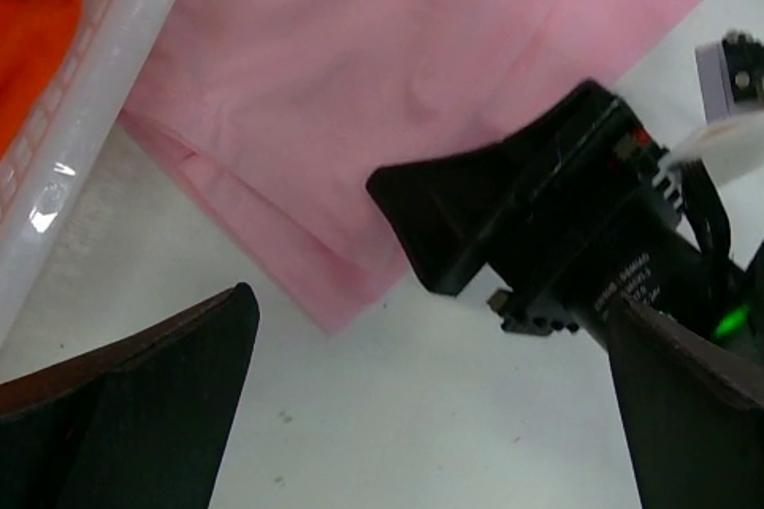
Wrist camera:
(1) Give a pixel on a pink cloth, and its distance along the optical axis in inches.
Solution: (425, 38), 12.8 in
